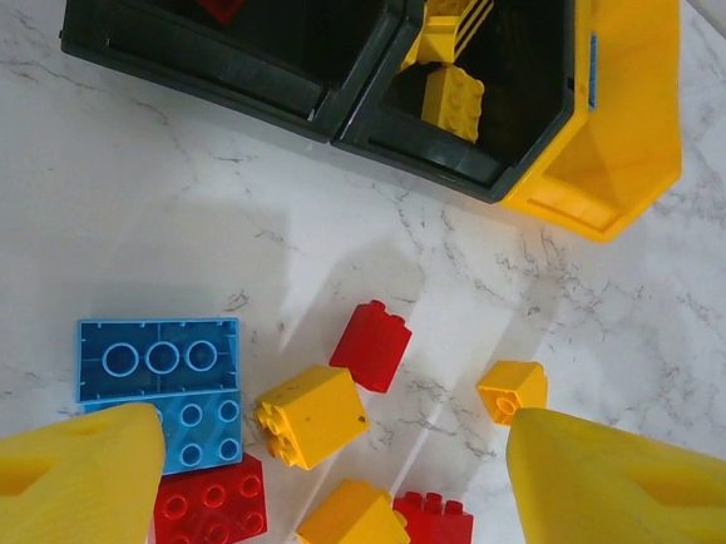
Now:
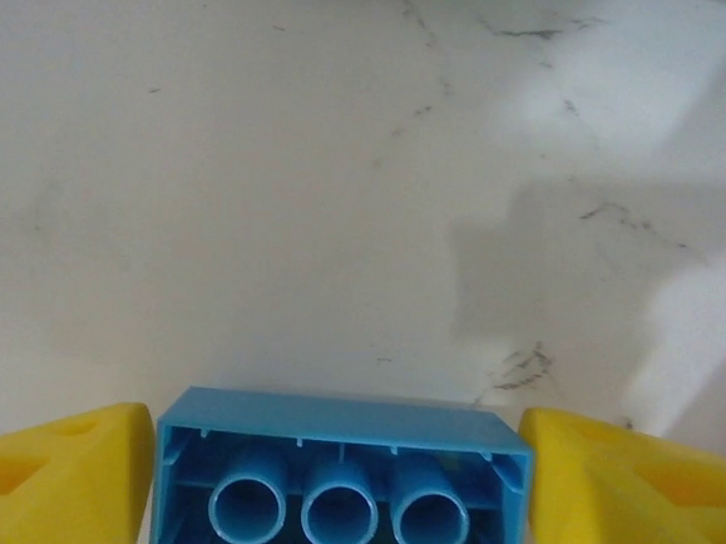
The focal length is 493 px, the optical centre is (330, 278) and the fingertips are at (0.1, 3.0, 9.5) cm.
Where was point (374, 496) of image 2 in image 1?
[176, 347]
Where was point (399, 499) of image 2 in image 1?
[187, 347]
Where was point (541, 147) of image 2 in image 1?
[236, 205]
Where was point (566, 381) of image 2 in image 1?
[254, 307]
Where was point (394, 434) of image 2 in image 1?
[183, 317]
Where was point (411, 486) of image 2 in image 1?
[192, 341]
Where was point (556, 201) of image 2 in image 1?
[244, 228]
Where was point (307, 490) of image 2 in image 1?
[147, 347]
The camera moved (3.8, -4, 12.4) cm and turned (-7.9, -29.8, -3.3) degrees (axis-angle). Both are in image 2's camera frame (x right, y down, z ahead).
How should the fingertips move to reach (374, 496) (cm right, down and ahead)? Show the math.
Match in image 1: (176, 347)
Lens distortion: small
With the camera's turn undone = (176, 347) rotated by (7.9, 29.8, 3.3) degrees = (438, 275)
Disparity in y = 275 - 496 = -221 px
Pixels from centre = 275 - 278 = -3 px
Depth = (focal length * move down - pixels from centre * move ahead) / disparity = (493 * (-4) - (-3) * 12.4) / (-221) = (-1972 - (-37.2)) / (-221) = -1934.8 / (-221) = 8.8 cm
Right of the camera = (x - centre x) * depth / focal length = (374 - 330) * 8.8 / 493 = 0.8 cm
Down from the camera = (y - centre y) * depth / focal length = (496 - 278) * 8.8 / 493 = 3.9 cm
Offset = (right, down, depth) - fingertips = (0.8, 3.9, 8.8) - (0.1, 3.0, 9.5) = (0.7, 0.9, -0.7) cm
Between the fingers? yes
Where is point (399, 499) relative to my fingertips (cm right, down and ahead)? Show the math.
Match in image 1: (187, 347)
Lens distortion: small
With the camera's turn undone = (187, 347) rotated by (7.9, 29.8, 3.3) degrees = (448, 276)
Disparity in y = 276 - 499 = -223 px
Pixels from centre = 276 - 278 = -2 px
Depth = (focal length * move down - pixels from centre * move ahead) / disparity = (493 * (-4) - (-2) * 12.4) / (-223) = (-1972 - (-24.8)) / (-223) = -1947.2 / (-223) = 8.7 cm
Right of the camera = (x - centre x) * depth / focal length = (399 - 330) * 8.7 / 493 = 1.2 cm
Down from the camera = (y - centre y) * depth / focal length = (499 - 278) * 8.7 / 493 = 3.9 cm
Offset = (right, down, depth) - fingertips = (1.2, 3.9, 8.7) - (0.1, 3.0, 9.5) = (1.1, 0.9, -0.8) cm
Between the fingers? yes
